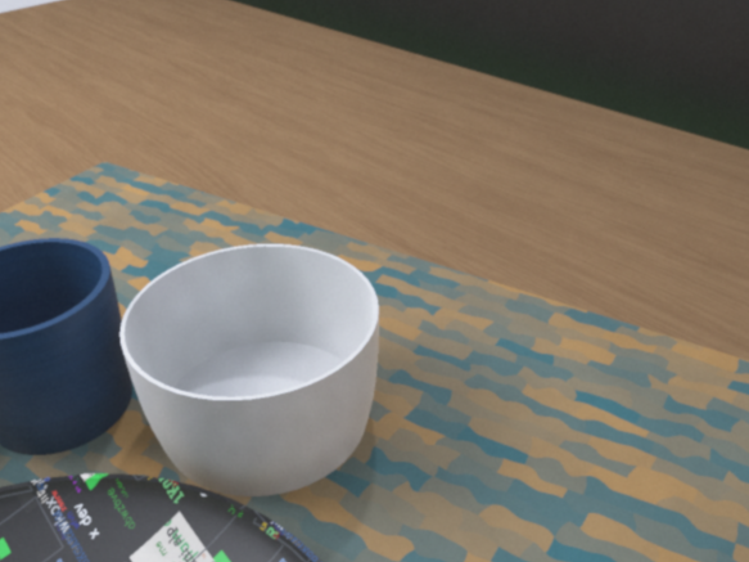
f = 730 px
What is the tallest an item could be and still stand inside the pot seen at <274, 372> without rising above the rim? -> 5.7 cm
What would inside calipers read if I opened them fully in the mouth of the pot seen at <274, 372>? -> 10.8 cm
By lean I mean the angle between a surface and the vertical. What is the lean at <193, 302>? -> 3°
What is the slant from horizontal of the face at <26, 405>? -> 86°
